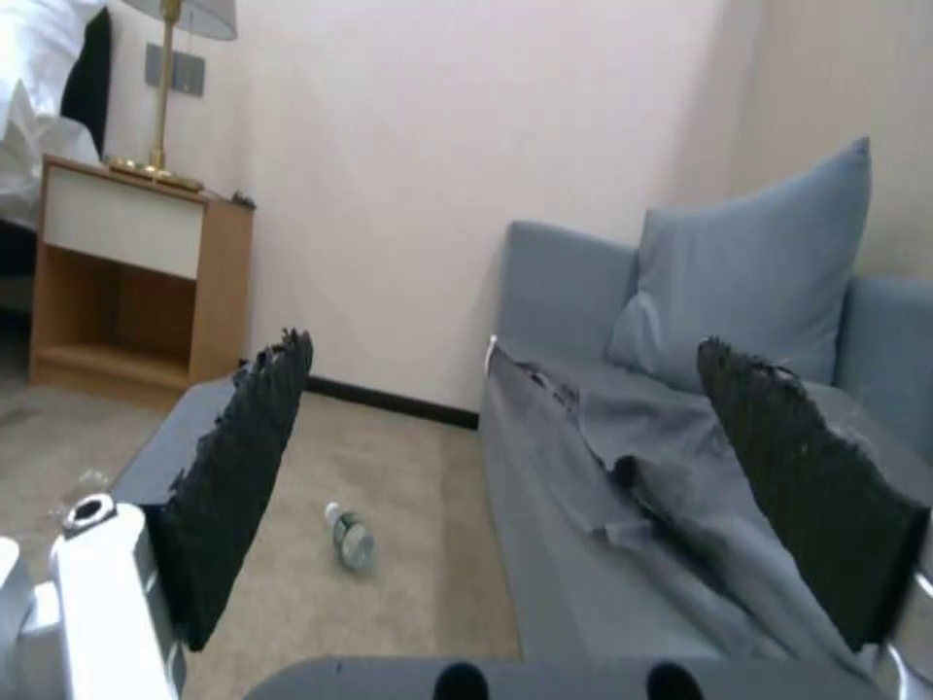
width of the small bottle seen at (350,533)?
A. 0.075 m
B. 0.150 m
A.

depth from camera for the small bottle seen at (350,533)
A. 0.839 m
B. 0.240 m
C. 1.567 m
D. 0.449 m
A.

